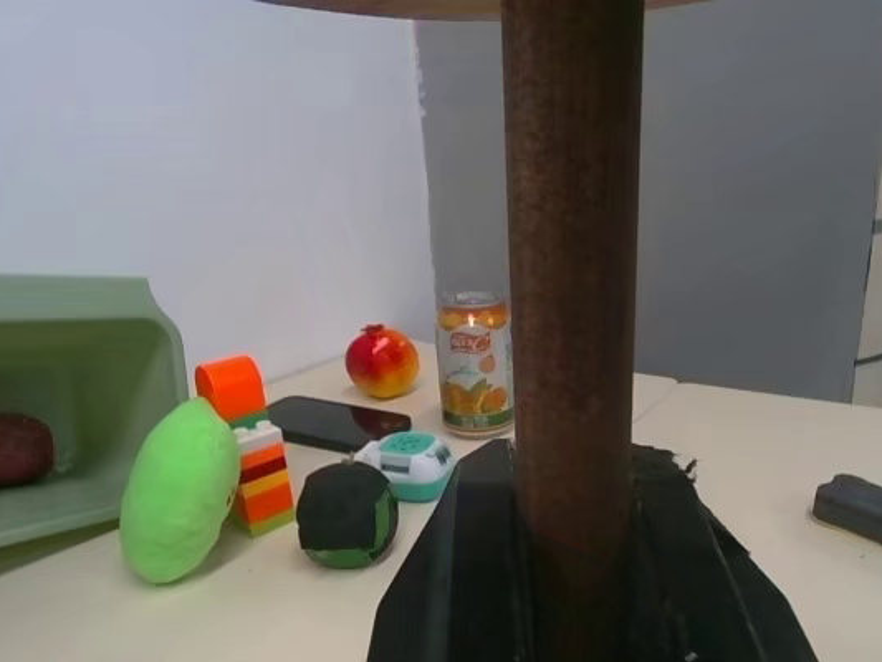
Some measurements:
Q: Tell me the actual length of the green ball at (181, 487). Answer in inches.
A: I'd guess 4.0 in.
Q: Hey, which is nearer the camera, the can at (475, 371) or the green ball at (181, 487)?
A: The green ball sits closer.
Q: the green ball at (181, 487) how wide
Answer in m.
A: It measures about 0.057 m.
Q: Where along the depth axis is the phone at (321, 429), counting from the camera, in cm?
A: Depth: 55.7 cm.
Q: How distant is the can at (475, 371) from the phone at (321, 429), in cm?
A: Around 14.3 cm.
